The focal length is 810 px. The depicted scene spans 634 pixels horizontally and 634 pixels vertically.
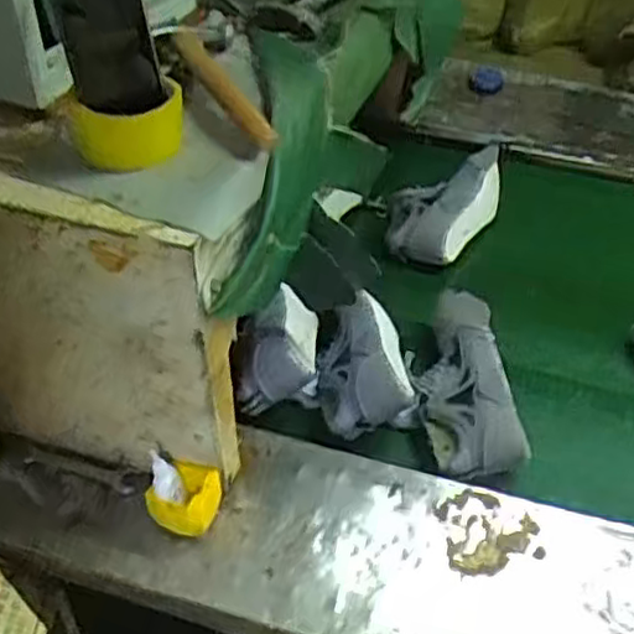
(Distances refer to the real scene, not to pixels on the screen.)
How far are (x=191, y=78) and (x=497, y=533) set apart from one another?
574 mm

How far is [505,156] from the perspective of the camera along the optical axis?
4.446 ft

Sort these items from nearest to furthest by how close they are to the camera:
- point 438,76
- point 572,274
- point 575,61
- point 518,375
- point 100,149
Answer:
point 100,149
point 518,375
point 572,274
point 438,76
point 575,61

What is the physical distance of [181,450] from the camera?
0.85m

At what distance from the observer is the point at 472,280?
1.22 meters

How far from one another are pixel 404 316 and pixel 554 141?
0.49 meters

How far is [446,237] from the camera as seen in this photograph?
122.6 centimetres

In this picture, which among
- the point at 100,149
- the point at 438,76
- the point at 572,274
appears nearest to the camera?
the point at 100,149

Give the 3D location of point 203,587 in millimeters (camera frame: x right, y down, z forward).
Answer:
(-115, 274, 813)

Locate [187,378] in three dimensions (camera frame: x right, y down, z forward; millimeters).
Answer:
(-123, 59, 778)

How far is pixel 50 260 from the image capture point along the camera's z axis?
725 millimetres

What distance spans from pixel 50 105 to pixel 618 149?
99.0cm

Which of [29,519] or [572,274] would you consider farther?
[572,274]

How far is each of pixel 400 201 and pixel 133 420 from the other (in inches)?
25.11

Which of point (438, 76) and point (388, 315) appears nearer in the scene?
point (388, 315)

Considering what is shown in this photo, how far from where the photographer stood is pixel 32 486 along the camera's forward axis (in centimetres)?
91.3

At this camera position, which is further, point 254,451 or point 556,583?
point 254,451

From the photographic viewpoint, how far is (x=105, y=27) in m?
0.76

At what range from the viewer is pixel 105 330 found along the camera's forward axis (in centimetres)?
76.1

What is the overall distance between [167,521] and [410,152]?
0.80m

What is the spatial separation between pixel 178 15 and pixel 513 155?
2.075 ft

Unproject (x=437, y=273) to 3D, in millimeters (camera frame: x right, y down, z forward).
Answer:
(182, -66, 1219)

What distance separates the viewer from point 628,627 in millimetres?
775
